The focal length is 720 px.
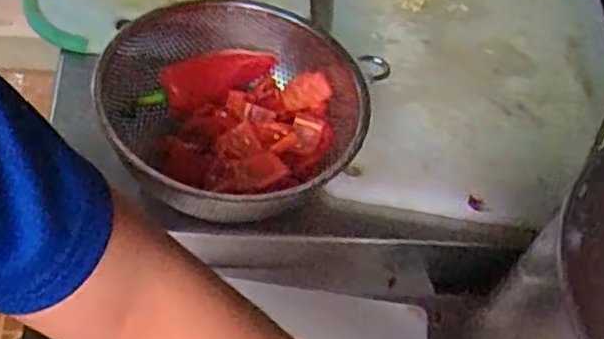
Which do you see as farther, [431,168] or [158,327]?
[431,168]

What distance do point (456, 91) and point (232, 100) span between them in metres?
0.191

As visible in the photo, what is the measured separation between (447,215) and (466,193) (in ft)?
0.072

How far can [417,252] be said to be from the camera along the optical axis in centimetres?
53.8

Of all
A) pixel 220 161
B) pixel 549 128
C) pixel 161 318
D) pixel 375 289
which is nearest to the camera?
pixel 161 318

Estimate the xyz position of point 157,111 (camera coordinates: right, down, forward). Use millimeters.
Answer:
(-108, -43, 522)

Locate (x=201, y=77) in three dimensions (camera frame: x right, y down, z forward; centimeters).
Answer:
(-7.7, -7.0, 53.8)

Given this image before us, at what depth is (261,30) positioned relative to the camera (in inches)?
21.79

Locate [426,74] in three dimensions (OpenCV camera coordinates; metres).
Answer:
(0.102, -0.080, 0.618)

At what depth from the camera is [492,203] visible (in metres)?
0.536

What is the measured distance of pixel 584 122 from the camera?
0.619 meters

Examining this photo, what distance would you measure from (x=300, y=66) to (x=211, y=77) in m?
0.070

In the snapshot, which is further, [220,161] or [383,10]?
[383,10]

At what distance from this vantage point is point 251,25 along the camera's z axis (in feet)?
1.811

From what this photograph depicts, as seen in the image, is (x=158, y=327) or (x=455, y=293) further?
(x=455, y=293)

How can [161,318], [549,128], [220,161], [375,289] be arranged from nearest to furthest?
[161,318], [220,161], [375,289], [549,128]

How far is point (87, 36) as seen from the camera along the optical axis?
0.572m

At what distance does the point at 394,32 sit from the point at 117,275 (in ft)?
1.312

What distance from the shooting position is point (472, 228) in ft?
1.779

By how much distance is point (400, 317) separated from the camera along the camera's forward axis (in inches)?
20.50

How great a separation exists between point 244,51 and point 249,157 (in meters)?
0.100

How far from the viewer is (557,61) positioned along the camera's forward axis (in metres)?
0.659

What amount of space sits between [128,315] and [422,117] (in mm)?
336
